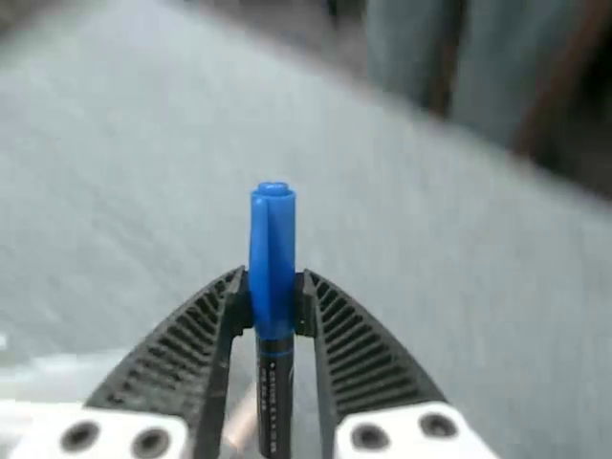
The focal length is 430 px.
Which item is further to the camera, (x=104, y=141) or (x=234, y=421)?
(x=104, y=141)

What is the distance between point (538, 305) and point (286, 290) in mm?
307

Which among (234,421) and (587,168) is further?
(587,168)

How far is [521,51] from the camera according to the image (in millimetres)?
665

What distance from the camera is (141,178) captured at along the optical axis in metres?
0.46

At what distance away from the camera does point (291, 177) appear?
0.46 metres

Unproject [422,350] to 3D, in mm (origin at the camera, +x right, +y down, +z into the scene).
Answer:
(96, 100, 346)

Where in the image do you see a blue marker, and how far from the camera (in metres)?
(271,229), 0.131 metres

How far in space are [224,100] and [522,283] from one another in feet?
1.24

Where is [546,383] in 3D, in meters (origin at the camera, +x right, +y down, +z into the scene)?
(0.183, 0.119, 0.327)

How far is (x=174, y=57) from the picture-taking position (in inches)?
22.76

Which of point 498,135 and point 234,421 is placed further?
point 498,135

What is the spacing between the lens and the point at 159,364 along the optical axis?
9.2 cm

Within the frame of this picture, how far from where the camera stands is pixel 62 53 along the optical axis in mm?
598

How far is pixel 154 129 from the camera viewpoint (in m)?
0.50

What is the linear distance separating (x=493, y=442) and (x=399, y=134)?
30.8 centimetres

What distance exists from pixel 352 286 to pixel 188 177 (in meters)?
0.21

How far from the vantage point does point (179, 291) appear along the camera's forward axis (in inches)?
15.26
